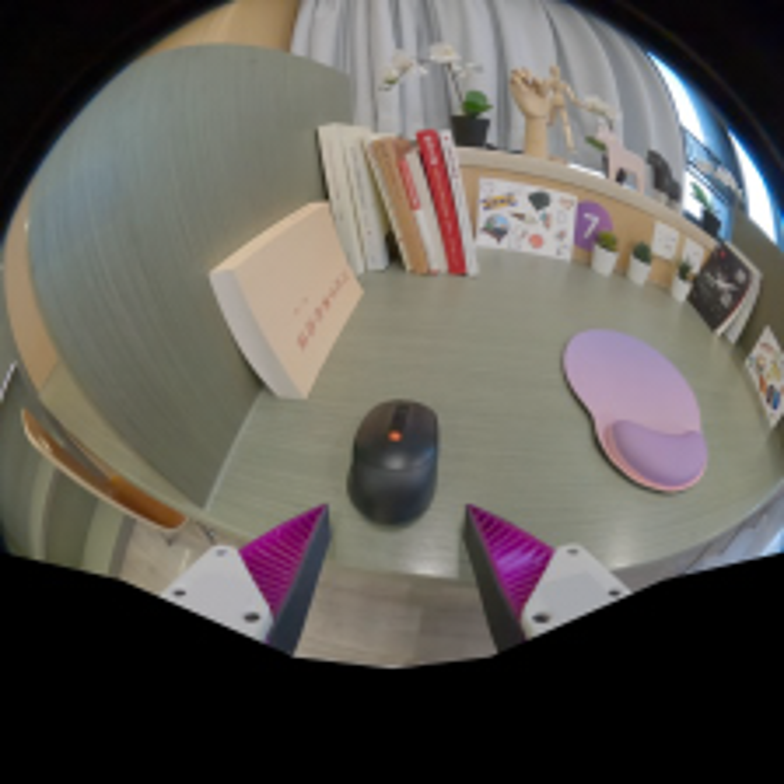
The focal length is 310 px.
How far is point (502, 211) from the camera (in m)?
0.508
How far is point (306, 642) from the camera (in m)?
0.713
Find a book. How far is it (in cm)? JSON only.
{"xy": [288, 295], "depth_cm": 28.1}
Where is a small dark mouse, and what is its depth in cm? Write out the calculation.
Position in the image: (397, 446)
Opposite edges: (356, 454), (435, 468)
Span in pixels = √((435 - 356)² + (468 - 454)²) = 80 px
Actual span ≈ 5.7 cm
Depth = focal length · actual span / span in pixels = 310 · 5.7 / 80 = 22.1 cm
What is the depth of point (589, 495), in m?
0.208
